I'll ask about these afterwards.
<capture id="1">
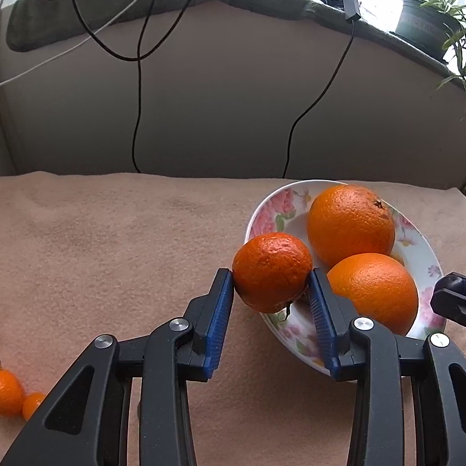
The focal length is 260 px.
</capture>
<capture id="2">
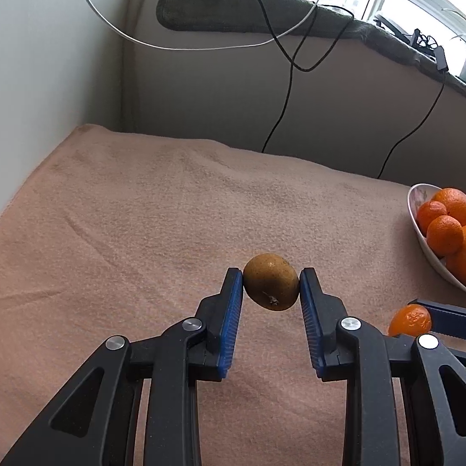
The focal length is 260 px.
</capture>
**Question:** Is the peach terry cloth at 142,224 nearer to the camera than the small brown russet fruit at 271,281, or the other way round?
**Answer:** That's the small brown russet fruit.

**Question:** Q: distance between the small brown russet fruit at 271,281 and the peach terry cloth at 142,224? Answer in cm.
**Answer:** They're about 12.3 cm apart.

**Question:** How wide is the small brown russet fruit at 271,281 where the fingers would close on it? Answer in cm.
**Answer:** Around 3.0 cm across.

